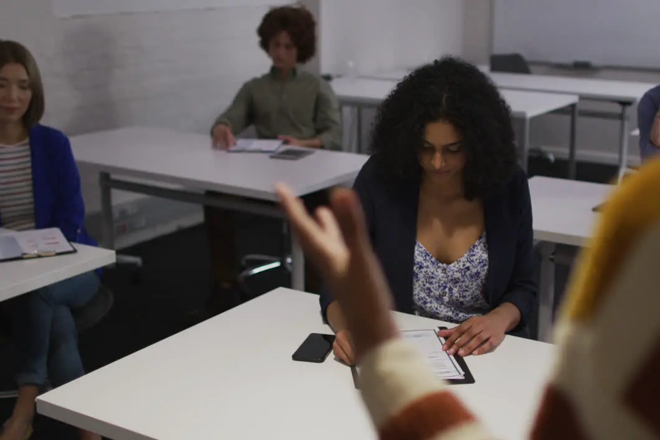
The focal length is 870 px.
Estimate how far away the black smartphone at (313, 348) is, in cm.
173.4
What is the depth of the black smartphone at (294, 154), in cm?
361.9
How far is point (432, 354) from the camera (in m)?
1.710
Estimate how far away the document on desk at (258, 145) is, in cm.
373.4
